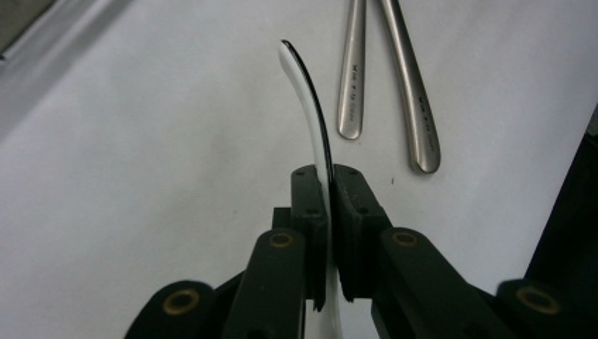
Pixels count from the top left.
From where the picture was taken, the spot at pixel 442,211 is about 157 millimetres away.
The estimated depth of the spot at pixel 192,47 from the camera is 146 millimetres.
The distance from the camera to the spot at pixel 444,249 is 155 millimetres.
